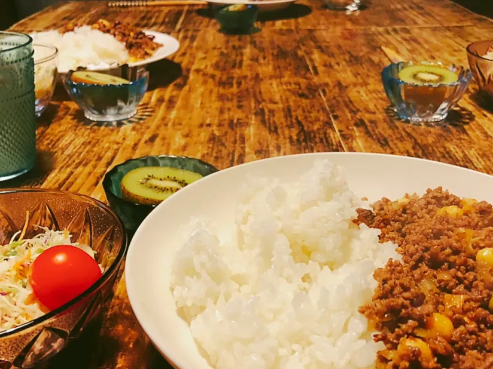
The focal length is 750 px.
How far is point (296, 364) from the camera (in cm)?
47.4
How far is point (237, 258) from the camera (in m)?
0.537
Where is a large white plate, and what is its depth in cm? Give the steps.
Pixel: (158, 54)
Edge pixels: (58, 71), (179, 43)
Apparent span = √((179 - 58)² + (71 - 43)²) = 124 px
Real span ≈ 15.0 cm
Depth = focal length · real span / apparent span = 750 · 15.0 / 124 = 90.7 cm
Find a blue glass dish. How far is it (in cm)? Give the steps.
Pixel: (423, 94)
Edge pixels: (385, 91), (463, 92)
Apparent span = √((463 - 385)² + (92 - 91)²) = 78 px
Real span ≈ 8.0 cm
Depth = focal length · real span / apparent span = 750 · 8.0 / 78 = 76.9 cm
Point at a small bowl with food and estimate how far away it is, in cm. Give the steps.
Pixel: (149, 184)
Edge pixels: (108, 201), (205, 162)
Apparent span = √((205 - 108)² + (201 - 162)²) = 105 px
Real span ≈ 8.4 cm
Depth = focal length · real span / apparent span = 750 · 8.4 / 105 = 60.0 cm
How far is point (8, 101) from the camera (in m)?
0.633
